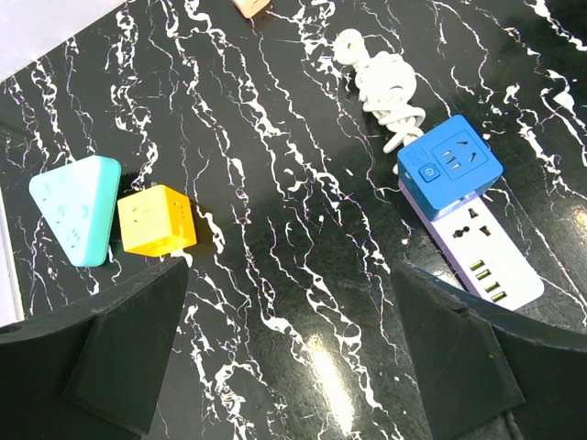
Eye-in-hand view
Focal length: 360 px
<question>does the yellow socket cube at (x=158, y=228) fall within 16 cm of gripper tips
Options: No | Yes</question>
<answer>No</answer>
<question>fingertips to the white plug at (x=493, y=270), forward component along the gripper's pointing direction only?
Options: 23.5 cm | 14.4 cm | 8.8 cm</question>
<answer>8.8 cm</answer>
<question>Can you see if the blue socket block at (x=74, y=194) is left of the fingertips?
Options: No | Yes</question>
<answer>Yes</answer>
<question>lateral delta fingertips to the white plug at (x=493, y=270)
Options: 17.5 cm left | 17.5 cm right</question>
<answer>17.5 cm right</answer>
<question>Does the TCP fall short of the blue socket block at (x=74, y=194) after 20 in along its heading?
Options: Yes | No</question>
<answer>No</answer>
